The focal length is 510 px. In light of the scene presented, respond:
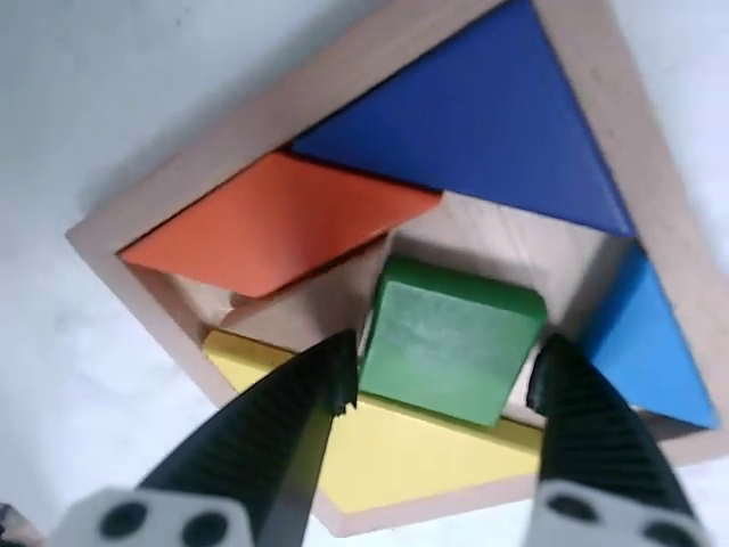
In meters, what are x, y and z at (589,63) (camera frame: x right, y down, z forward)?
(0.036, -0.036, 0.087)

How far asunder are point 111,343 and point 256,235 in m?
0.068

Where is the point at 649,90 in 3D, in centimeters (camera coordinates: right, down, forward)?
(4.8, -3.2, 9.0)

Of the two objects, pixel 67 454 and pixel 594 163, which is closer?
pixel 594 163

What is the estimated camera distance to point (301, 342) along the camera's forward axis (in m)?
0.136

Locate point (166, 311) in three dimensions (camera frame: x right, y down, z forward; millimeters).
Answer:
(-54, 10, 133)

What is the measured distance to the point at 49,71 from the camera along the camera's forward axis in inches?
4.25

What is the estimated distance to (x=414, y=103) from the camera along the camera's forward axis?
0.307 ft

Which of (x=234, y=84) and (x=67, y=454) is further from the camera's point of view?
(x=67, y=454)

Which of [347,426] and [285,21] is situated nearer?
[285,21]

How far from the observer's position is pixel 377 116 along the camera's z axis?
0.316 feet

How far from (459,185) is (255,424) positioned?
60 millimetres

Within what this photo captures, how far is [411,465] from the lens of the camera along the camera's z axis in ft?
0.494

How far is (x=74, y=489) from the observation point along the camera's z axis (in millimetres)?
199

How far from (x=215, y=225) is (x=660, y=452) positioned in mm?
99

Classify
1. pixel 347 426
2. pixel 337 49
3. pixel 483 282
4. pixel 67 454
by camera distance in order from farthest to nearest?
pixel 67 454 > pixel 347 426 > pixel 483 282 > pixel 337 49

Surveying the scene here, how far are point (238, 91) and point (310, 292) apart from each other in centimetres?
4.7

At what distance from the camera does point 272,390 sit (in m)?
0.106

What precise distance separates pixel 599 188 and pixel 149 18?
0.299 ft

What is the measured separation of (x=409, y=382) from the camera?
0.433ft

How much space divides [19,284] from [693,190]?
169 mm

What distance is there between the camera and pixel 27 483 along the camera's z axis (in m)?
0.203

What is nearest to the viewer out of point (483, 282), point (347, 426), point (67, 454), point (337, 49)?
point (337, 49)
